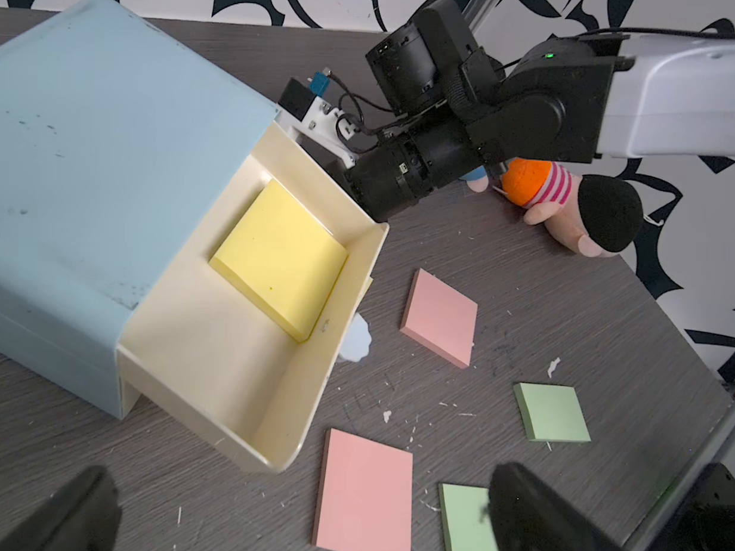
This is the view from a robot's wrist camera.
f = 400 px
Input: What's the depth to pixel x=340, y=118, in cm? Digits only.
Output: 33.5
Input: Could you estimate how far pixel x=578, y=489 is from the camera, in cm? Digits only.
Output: 44.2
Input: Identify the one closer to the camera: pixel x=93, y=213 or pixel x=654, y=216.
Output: pixel x=93, y=213
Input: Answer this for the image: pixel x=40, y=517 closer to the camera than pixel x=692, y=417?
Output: yes
